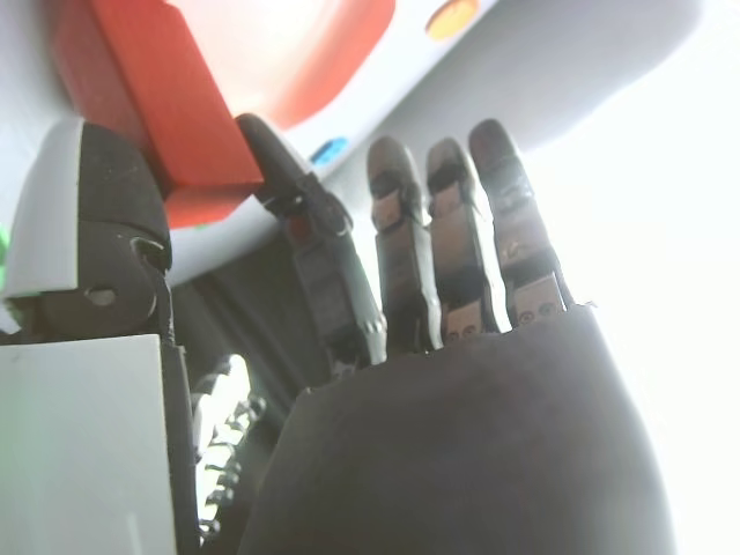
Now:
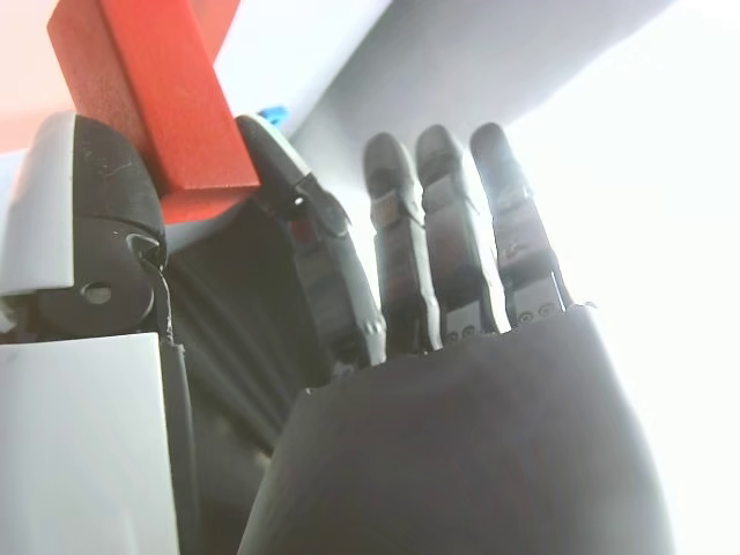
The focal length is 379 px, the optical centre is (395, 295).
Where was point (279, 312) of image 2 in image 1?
[310, 326]
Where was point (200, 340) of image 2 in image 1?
[238, 350]
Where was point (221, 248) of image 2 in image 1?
[259, 265]
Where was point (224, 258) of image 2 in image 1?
[261, 275]
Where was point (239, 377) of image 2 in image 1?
[272, 386]
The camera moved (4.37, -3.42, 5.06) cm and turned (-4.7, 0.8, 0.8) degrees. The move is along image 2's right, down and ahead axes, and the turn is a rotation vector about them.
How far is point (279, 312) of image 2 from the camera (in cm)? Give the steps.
Same point in image 1: (310, 326)
Lens distortion: small
Corrected for the turn = (310, 326) rotated by (4.7, -0.8, -0.8) degrees = (305, 296)
Parallax in x = 305 - 279 = 26 px
Pixels from centre = 305 - 395 = -90 px
Depth = (focal length * move right - pixels from centre * move ahead) / parallax = (379 * 4.37 - (-90) * 5.06) / 26 = (1656.23 - (-455.4)) / 26 = 2111.63 / 26 = 81.2 cm
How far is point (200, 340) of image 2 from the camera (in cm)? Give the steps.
Same point in image 1: (238, 350)
Lens distortion: small
Corrected for the turn = (238, 350) rotated by (4.7, -0.8, -0.8) degrees = (234, 321)
Parallax in x = 234 - 200 = 34 px
Pixels from centre = 234 - 395 = -161 px
Depth = (focal length * move right - pixels from centre * move ahead) / parallax = (379 * 4.37 - (-161) * 5.06) / 34 = (1656.23 - (-814.66)) / 34 = 2470.89 / 34 = 72.7 cm
